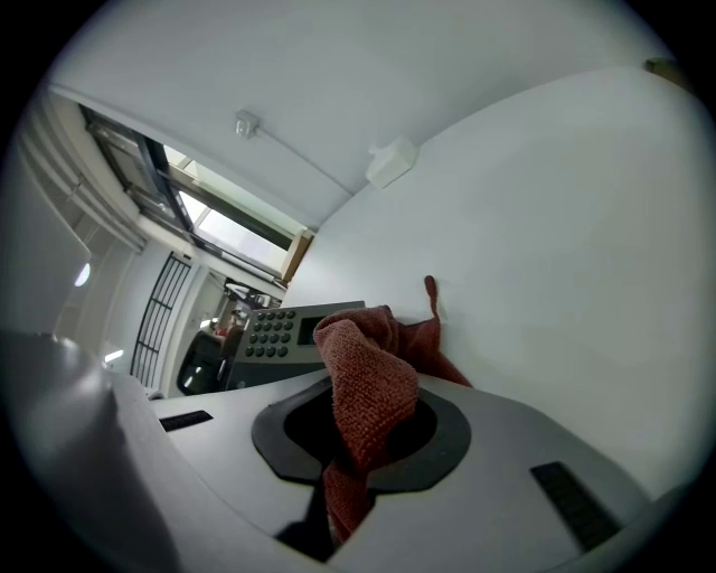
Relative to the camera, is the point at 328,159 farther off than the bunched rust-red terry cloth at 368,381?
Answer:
yes
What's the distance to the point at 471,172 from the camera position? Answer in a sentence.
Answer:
I'd estimate 0.166m.
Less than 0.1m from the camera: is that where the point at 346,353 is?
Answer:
yes
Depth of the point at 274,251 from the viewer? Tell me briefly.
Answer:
Roughly 2.535m from the viewpoint.
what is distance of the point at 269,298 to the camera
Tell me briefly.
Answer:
Maybe 3.228m.
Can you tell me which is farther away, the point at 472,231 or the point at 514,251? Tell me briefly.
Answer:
Probably the point at 472,231.
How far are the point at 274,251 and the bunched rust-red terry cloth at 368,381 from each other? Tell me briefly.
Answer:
About 2.922m apart.
